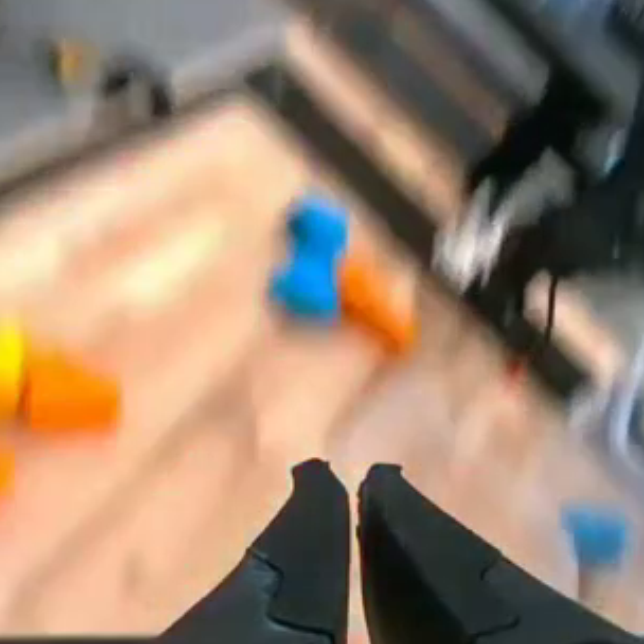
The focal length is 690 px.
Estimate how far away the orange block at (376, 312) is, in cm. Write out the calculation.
Physical size ≈ 10.6 cm
Opposite edges: (341, 268), (407, 351)
Size in pixels = √((407 - 341)² + (351 - 268)²) = 106 px
Distance from the camera = focal length · physical size / size in pixels = 690 · 10.6 / 106 = 69.0 cm
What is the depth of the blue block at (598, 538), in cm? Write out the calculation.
Physical size ≈ 5.6 cm
Opposite edges: (570, 538), (630, 538)
Size in pixels = 630 - 570 = 60 px
Distance from the camera = focal length · physical size / size in pixels = 690 · 5.6 / 60 = 64.4 cm
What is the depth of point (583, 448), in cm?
77.6
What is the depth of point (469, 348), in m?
0.762
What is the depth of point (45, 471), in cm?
47.5
